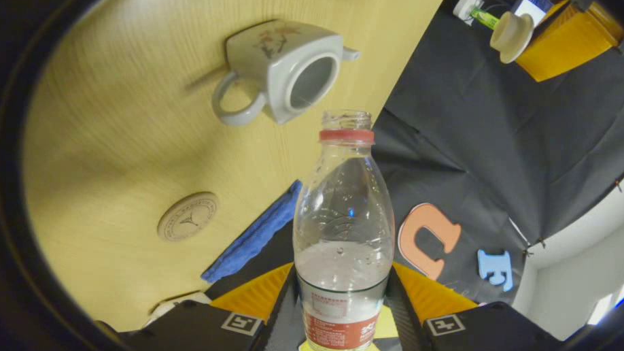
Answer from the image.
Tell me how far it is between the point at (232, 303) and the point at (366, 326). Answer in centimetres. Tell me briefly.
=> roughly 7.9 cm
In this picture, how far from the camera is the point at (366, 326) in centimetres? Tell me briefly.
=> I'd say 10.1 cm.
Range to the point at (438, 305) in centimetres? Tell me briefly.
=> That's 7.1 cm.
the depth at the point at (344, 321) in centimetres? Tell me briefly.
=> It's roughly 9.7 cm from the lens.
In this image, which is closer: the point at (423, 245) or the point at (232, 303)? Tell me briefly.
=> Should be the point at (232, 303).
Tell me the distance between the point at (321, 252) and the point at (423, 245). Answer in centimetres. Tell me briefly.
=> Roughly 73.4 cm in a straight line.
Give the depth of the point at (306, 223) relative to the camera. Answer in centimetres. Tell me briefly.
=> Approximately 10.4 cm.
